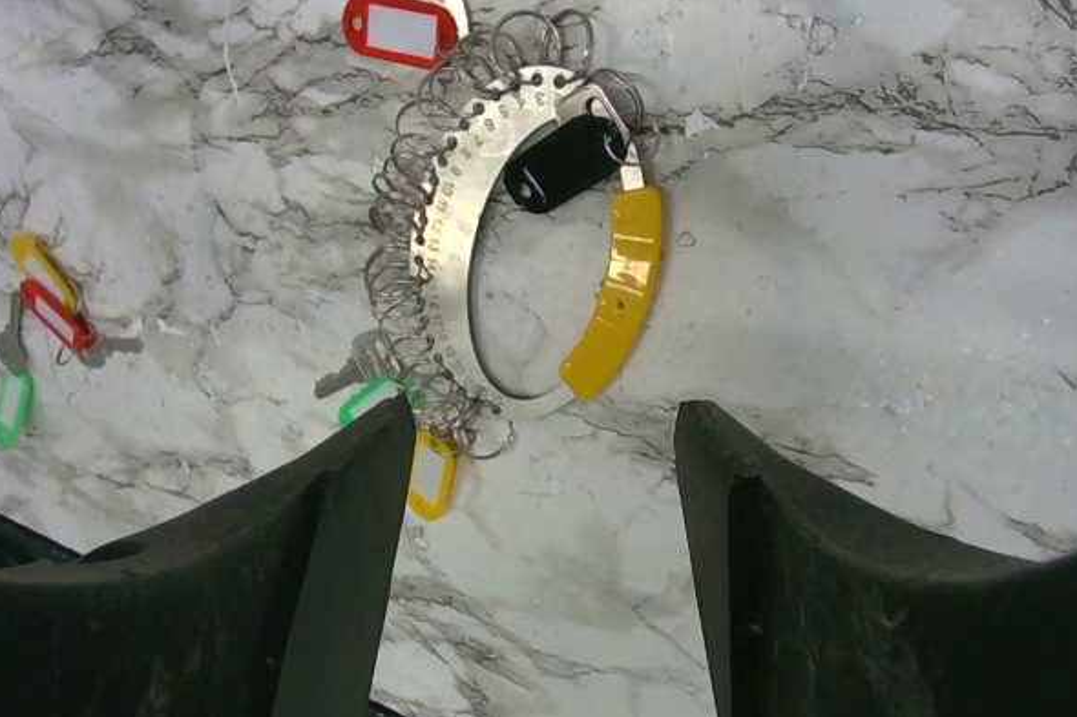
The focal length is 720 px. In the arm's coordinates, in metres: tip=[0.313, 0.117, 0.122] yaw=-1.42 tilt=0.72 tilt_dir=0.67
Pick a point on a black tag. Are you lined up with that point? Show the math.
Black tag: pixel (559, 165)
Spot straight below the gripper: (677, 299)
Error right in the image ≈ -0.039 m
Error up in the image ≈ 0.044 m
Image right, in the arm's axes = (cos(yaw), sin(yaw)) = (cos(-1.42), sin(-1.42)) = (0.150, -0.989)
Image up, in the arm's axes = (-sin(yaw), cos(yaw)) = (0.989, 0.150)
Move = error right × image right + error up × image up = -0.039 × (0.150, -0.989) + 0.044 × (0.989, 0.150) = (0.038, 0.045) m
New position = tip + move = (0.313, 0.117) + (0.038, 0.045) = (0.351, 0.162) m
Length of the move = √(0.038² + 0.045²) = 0.059 m
Lined up (within 0.02 m)? 0.059 ≥ 0.02, so no
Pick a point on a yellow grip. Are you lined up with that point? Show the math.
Yellow grip: pixel (610, 292)
Spot straight below the gripper: (677, 299)
Error right in the image ≈ -0.022 m
Error up in the image ≈ 0.001 m
Image right, in the arm's axes = (cos(yaw), sin(yaw)) = (cos(-1.42), sin(-1.42)) = (0.150, -0.989)
Image up, in the arm's axes = (-sin(yaw), cos(yaw)) = (0.989, 0.150)
Move = error right × image right + error up × image up = -0.022 × (0.150, -0.989) + 0.001 × (0.989, 0.150) = (-0.002, 0.022) m
New position = tip + move = (0.313, 0.117) + (-0.002, 0.022) = (0.311, 0.139) m
Length of the move = √((-0.002)² + 0.022²) = 0.022 m
Lined up (within 0.02 m)? 0.022 ≥ 0.02, so no
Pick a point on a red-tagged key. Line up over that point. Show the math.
Red-tagged key: pixel (400, 28)
Spot straight below the gripper: (677, 299)
Error right in the image ≈ -0.103 m
Error up in the image ≈ 0.090 m
Image right, in the arm's axes = (cos(yaw), sin(yaw)) = (cos(-1.42), sin(-1.42)) = (0.150, -0.989)
Image up, in the arm's axes = (-sin(yaw), cos(yaw)) = (0.989, 0.150)
Move = error right × image right + error up × image up = -0.103 × (0.150, -0.989) + 0.090 × (0.989, 0.150) = (0.074, 0.115) m
New position = tip + move = (0.313, 0.117) + (0.074, 0.115) = (0.387, 0.232) m
Length of the move = √(0.074² + 0.115²) = 0.137 m
Already lined up (within 0.02 m)? 0.137 ≥ 0.02, so no
